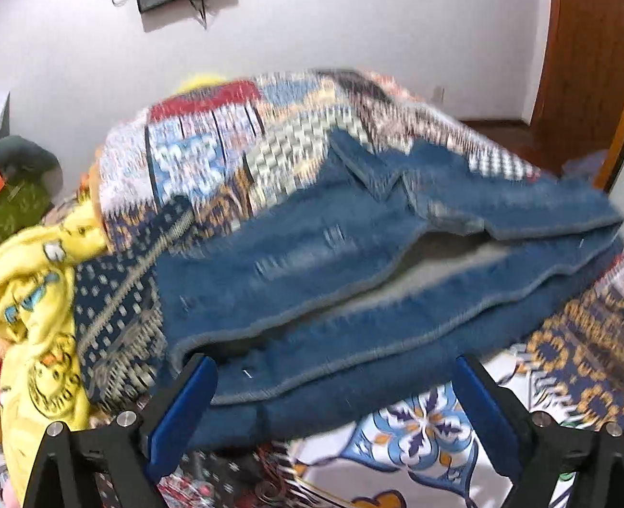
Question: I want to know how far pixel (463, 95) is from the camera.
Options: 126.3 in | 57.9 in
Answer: 57.9 in

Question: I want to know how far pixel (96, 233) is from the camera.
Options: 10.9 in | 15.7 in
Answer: 15.7 in

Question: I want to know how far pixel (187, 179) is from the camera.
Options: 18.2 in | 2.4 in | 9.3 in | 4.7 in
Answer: 18.2 in

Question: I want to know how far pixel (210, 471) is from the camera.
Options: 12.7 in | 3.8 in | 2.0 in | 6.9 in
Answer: 6.9 in

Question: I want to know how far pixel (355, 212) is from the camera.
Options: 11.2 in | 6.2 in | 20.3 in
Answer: 11.2 in

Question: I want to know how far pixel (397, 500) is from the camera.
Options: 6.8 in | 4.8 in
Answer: 4.8 in

